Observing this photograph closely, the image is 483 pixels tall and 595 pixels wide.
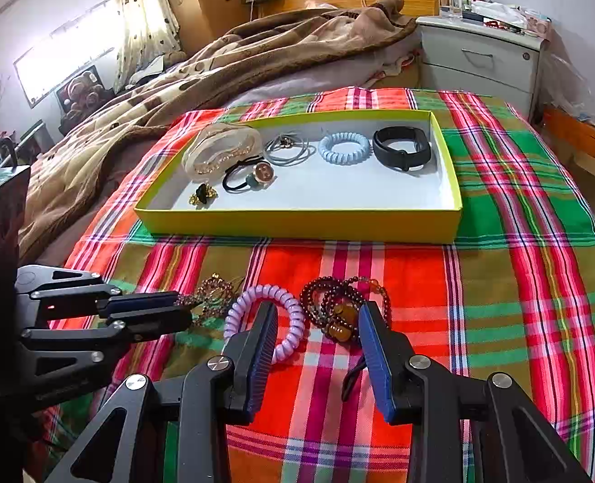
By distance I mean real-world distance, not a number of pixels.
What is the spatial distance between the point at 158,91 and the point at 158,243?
0.893m

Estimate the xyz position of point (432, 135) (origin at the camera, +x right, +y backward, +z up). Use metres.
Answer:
(0.131, -0.238, 0.105)

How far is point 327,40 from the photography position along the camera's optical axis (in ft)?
2.846

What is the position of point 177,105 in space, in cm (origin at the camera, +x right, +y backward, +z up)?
(-28.2, -54.8, 31.0)

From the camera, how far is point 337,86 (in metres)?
0.629

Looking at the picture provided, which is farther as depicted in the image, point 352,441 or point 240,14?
point 240,14

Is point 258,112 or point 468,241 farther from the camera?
point 258,112

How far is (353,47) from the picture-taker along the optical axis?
629mm

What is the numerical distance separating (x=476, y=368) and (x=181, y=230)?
0.247 meters

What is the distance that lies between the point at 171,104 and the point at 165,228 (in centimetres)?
46.4

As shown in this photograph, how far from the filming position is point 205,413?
0.058m

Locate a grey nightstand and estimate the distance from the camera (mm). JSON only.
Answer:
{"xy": [482, 53], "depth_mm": 539}

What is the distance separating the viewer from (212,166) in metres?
0.286

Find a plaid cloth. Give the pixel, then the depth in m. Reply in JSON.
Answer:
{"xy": [523, 298], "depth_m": 0.135}

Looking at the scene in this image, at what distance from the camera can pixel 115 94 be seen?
1.620m

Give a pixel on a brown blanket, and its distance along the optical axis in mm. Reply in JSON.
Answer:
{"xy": [237, 53], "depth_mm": 924}

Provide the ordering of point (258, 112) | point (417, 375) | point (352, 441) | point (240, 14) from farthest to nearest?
1. point (240, 14)
2. point (258, 112)
3. point (352, 441)
4. point (417, 375)

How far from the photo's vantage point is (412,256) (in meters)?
0.177

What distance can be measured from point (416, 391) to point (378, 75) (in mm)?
866

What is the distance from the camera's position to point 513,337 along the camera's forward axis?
123mm
